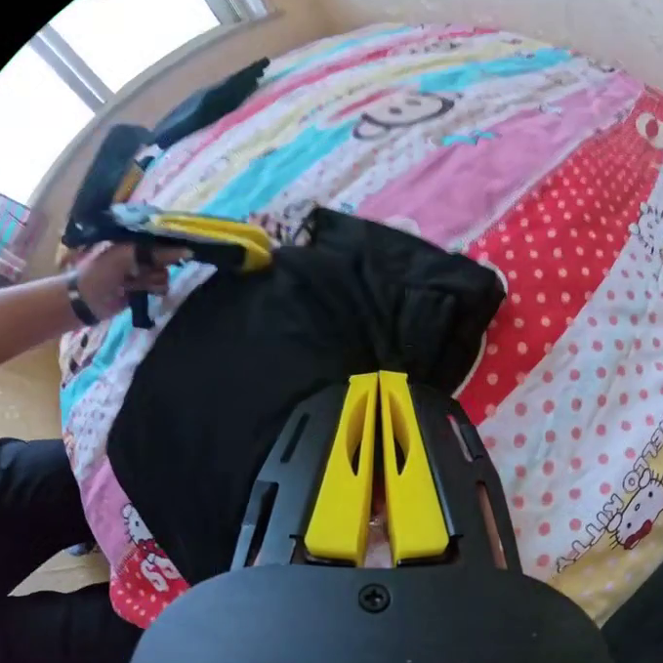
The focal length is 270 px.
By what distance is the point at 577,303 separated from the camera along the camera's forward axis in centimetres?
13.9

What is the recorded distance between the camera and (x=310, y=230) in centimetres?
24.3

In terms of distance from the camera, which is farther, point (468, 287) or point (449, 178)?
point (449, 178)

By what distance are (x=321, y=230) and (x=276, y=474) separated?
20.8 centimetres

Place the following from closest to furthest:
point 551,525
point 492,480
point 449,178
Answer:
1. point 492,480
2. point 551,525
3. point 449,178

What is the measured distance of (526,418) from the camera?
0.407 feet

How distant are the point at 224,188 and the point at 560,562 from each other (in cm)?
51.0

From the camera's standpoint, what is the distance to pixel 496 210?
0.19m

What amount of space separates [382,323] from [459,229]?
0.11 m

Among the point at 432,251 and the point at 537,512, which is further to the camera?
the point at 432,251

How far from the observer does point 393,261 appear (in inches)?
7.31

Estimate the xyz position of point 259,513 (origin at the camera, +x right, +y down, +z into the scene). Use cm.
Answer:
(-2.1, 4.7, 6.1)

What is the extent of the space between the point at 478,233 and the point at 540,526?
209 millimetres

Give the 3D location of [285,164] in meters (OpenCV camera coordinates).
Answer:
(-0.064, -0.216, 0.323)

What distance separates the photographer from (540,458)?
0.364ft

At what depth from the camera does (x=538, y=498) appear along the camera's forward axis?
101mm

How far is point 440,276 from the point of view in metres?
0.16

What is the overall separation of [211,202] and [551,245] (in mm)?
394

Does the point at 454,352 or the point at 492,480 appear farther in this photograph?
the point at 454,352

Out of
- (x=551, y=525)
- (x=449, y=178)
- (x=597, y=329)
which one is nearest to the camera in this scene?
(x=551, y=525)

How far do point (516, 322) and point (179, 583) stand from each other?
32.5cm

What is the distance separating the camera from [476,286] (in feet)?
0.49

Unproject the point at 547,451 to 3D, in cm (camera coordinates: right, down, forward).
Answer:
(12.2, 6.3, 11.1)
